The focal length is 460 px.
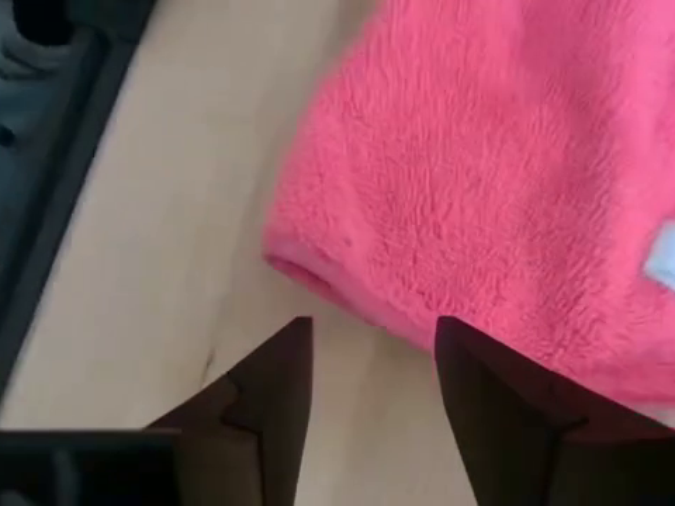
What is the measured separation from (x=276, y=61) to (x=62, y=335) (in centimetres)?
10.8

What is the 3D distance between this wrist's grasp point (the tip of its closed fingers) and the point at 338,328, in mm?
34

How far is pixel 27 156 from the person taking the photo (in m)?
0.14

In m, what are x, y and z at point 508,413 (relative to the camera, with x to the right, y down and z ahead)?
(0.027, 0.025, 0.071)

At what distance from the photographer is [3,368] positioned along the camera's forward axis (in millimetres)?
136

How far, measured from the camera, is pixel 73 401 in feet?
0.45

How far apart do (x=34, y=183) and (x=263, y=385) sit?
115 millimetres

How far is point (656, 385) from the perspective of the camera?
0.13 meters

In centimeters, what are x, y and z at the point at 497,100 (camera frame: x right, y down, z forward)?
(5.2, -4.9, 14.7)

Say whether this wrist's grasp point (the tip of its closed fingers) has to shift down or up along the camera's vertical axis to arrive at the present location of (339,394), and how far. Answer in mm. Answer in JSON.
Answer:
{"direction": "down", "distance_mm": 24}

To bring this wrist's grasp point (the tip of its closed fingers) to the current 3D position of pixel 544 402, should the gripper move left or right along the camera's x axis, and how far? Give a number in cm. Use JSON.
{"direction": "right", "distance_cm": 1.9}

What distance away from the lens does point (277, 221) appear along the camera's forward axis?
0.13 m

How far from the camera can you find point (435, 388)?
0.459ft

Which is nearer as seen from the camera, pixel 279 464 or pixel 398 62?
pixel 279 464

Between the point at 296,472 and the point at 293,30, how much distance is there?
0.13 meters

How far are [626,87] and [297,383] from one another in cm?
13.9

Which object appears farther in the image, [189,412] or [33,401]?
[33,401]

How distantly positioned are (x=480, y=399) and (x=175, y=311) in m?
0.10

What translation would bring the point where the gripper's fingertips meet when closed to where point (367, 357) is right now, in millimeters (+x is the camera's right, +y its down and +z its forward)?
(-2, 13, 31)

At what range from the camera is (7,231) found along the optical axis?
137mm

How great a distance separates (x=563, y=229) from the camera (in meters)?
0.14

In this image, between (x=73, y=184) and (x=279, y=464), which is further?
(x=73, y=184)

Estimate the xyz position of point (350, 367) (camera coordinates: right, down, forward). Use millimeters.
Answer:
(4, 35, 140)

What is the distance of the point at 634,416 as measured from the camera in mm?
62

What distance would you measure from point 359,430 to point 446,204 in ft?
0.24
